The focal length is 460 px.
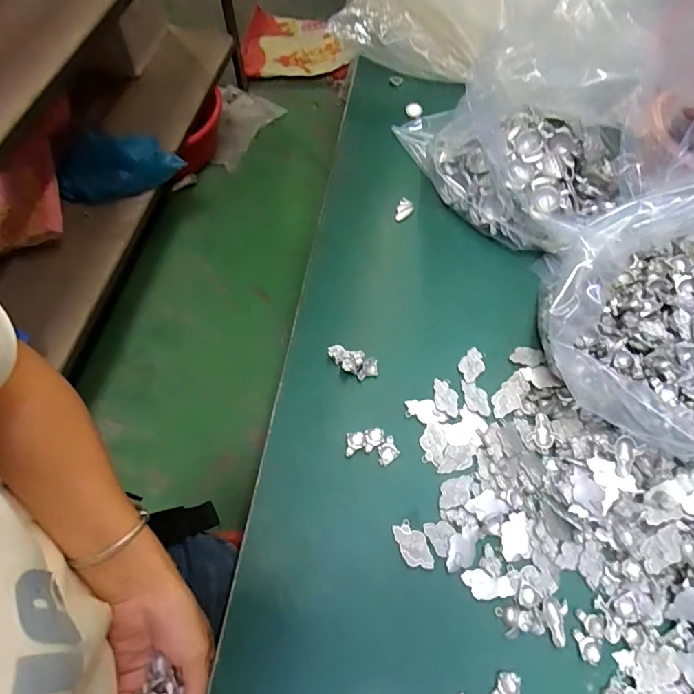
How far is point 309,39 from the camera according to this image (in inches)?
62.97

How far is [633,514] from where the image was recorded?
35.6cm

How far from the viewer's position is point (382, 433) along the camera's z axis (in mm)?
399

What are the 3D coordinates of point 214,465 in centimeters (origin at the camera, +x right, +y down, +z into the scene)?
(-29.6, 26.7, 103.6)

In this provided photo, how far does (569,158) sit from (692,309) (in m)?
0.233

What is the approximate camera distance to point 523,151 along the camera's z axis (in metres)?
0.481

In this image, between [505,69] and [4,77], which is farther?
[4,77]

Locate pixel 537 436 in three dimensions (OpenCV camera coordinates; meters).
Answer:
(0.166, 0.078, 0.399)

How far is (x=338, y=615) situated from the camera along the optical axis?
347 millimetres

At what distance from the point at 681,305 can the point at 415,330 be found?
217mm

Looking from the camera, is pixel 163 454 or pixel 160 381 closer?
pixel 163 454

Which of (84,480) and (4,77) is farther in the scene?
(4,77)

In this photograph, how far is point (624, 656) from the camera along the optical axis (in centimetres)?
33.4

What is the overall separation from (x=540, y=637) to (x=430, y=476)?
136mm

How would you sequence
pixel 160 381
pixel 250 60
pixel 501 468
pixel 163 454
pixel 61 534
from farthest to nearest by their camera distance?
pixel 250 60, pixel 160 381, pixel 163 454, pixel 501 468, pixel 61 534

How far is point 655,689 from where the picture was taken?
1.047 feet

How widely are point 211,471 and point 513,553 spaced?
80.4 cm

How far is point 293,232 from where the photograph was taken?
1435 mm

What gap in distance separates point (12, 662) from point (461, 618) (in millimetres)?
279

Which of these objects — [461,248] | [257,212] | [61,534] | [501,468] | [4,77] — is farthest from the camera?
[257,212]

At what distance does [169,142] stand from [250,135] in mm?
247

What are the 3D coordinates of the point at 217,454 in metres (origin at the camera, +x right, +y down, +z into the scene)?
(-0.296, 0.245, 1.058)

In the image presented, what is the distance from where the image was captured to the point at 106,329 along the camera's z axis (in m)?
1.189
